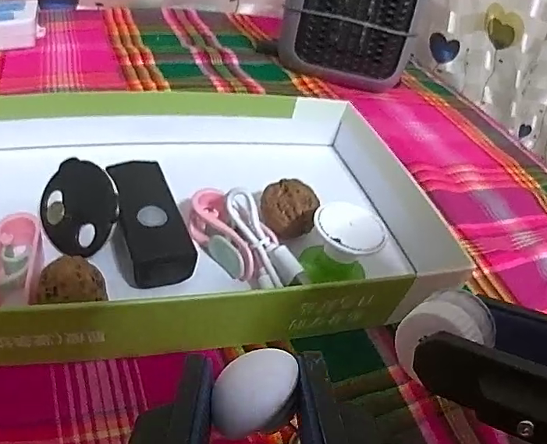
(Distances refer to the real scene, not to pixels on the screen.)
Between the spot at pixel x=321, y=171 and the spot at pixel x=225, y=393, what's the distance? 207 mm
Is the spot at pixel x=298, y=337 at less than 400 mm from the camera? yes
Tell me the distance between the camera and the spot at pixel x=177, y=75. 368 mm
